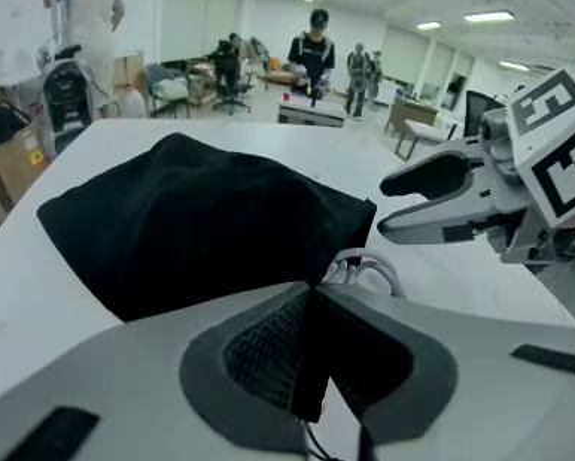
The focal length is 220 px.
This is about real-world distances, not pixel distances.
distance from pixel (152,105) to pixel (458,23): 6.2 m.
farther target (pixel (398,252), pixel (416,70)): Pixel (416,70).
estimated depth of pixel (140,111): 1.6 m.
